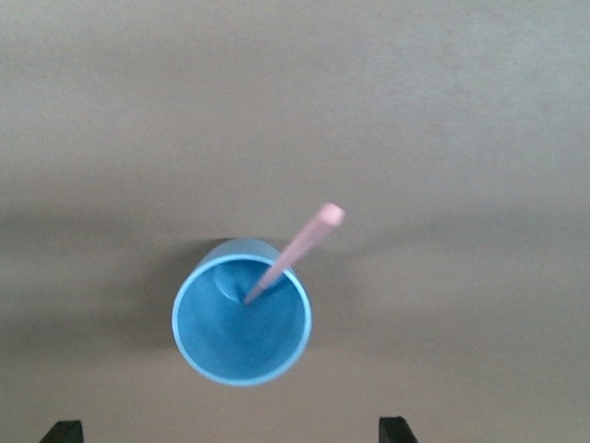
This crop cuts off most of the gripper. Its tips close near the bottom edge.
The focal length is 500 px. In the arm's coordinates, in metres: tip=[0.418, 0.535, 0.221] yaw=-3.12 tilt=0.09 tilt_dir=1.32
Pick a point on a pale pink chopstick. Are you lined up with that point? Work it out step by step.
Pale pink chopstick: pixel (290, 253)
Spot straight below the gripper: (255, 263)
Error right in the picture ~ 0.024 m
Error up in the picture ~ 0.024 m
Picture right, in the arm's axes = (cos(yaw), sin(yaw)) = (cos(-3.12), sin(-3.12)) = (-1.000, -0.022)
Picture up, in the arm's axes = (-sin(yaw), cos(yaw)) = (0.022, -1.000)
Move = error right * picture right + error up * picture up = 0.024 * (-1.000, -0.022) + 0.024 * (0.022, -1.000) = (-0.023, -0.025) m
New position = tip + move = (0.418, 0.535) + (-0.023, -0.025) = (0.395, 0.510) m
Distance to move = sqrt((-0.023)**2 + (-0.025)**2) = 0.034 m
Lined up (within 0.02 m)? 0.034 >= 0.02, so no
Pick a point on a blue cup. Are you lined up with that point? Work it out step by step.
Blue cup: pixel (238, 343)
Spot straight below the gripper: (255, 263)
Error right in the picture ~ -0.011 m
Error up in the picture ~ -0.042 m
Picture right, in the arm's axes = (cos(yaw), sin(yaw)) = (cos(-3.12), sin(-3.12)) = (-1.000, -0.022)
Picture up, in the arm's axes = (-sin(yaw), cos(yaw)) = (0.022, -1.000)
Move = error right * picture right + error up * picture up = -0.011 * (-1.000, -0.022) + (-0.042) * (0.022, -1.000) = (0.010, 0.042) m
New position = tip + move = (0.418, 0.535) + (0.010, 0.042) = (0.428, 0.577) m
Distance to move = sqrt(0.010**2 + 0.042**2) = 0.043 m
Lined up (within 0.02 m)? 0.043 >= 0.02, so no
